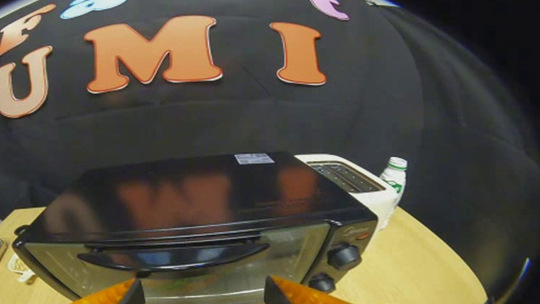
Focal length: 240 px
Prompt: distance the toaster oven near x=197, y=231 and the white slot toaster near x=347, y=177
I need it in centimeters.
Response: 31.9

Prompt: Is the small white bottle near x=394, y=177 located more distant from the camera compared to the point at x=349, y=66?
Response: No

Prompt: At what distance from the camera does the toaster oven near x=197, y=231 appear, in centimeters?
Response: 16.5

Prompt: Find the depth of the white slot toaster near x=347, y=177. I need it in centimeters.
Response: 41.4

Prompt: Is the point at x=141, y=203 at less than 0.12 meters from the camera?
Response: No

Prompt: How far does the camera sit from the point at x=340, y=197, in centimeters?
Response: 24.1

